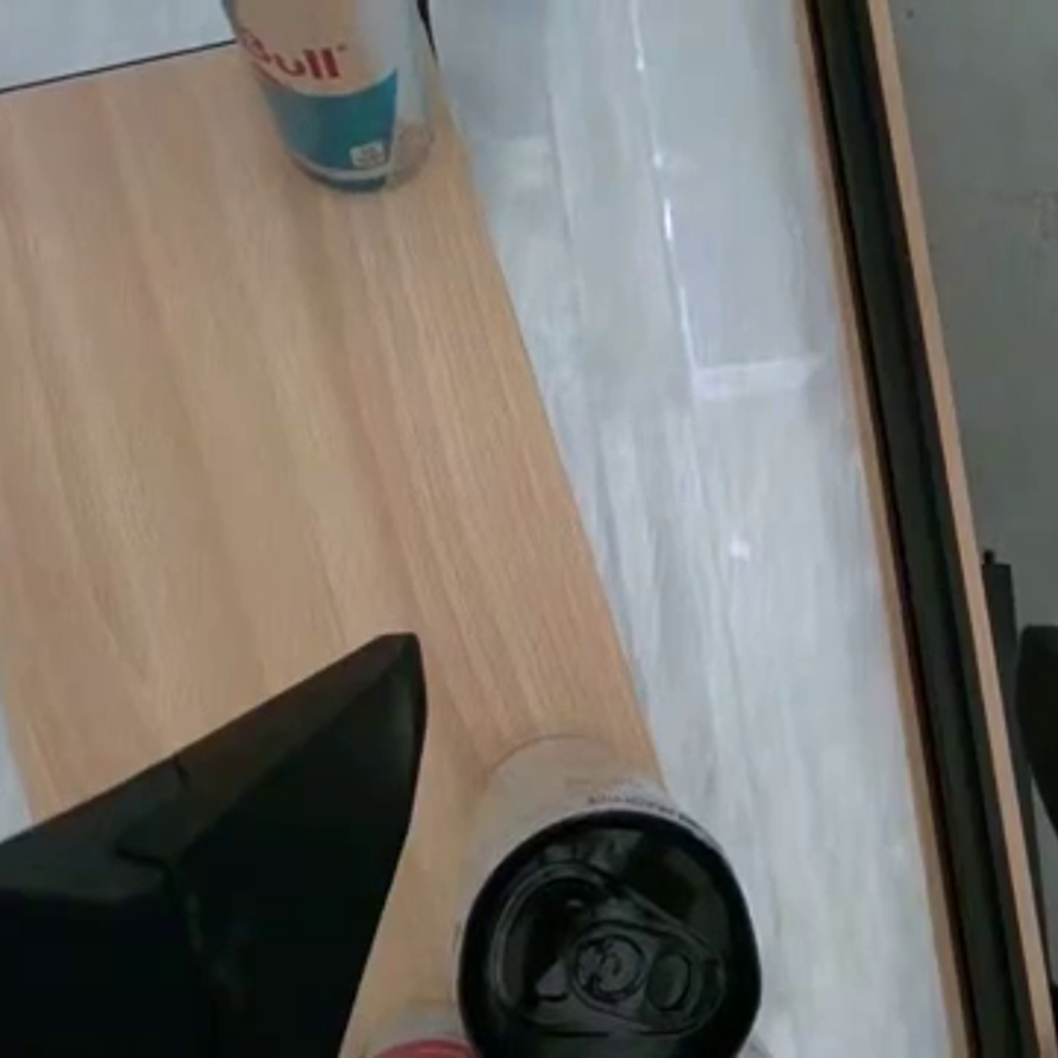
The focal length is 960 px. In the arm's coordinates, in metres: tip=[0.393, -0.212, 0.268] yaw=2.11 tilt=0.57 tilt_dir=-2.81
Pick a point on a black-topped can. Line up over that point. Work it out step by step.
Black-topped can: at (603, 941)
Spot straight below the gripper: (572, 711)
Gap right in the picture ~ -0.006 m (measured in the arm's xy plane; from this camera angle, the point appears right of the landing spot)
Gap up in the picture ~ -0.041 m
Picture right, in the arm's axes = (cos(yaw), sin(yaw)) = (cos(2.11), sin(2.11)) = (-0.513, 0.858)
Picture up, in the arm's axes = (-sin(yaw), cos(yaw)) = (-0.858, -0.513)
Move = gap right * picture right + gap up * picture up = -0.006 * (-0.513, 0.858) + (-0.041) * (-0.858, -0.513) = (0.038, 0.016) m
Target = tip + move = (0.393, -0.212) + (0.038, 0.016) = (0.431, -0.196) m
Length of the move = sqrt(0.038**2 + 0.016**2) = 0.041 m
Lined up before the move (within 0.02 m)? 0.041 >= 0.02, so no
